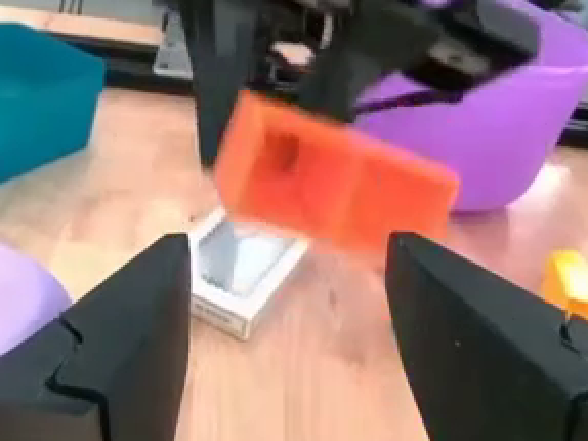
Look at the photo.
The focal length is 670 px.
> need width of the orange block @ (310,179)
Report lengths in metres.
Roughly 0.033 metres.
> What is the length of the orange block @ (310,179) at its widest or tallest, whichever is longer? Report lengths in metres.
Roughly 0.070 metres.
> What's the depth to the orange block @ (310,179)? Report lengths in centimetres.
Roughly 19.4 centimetres.
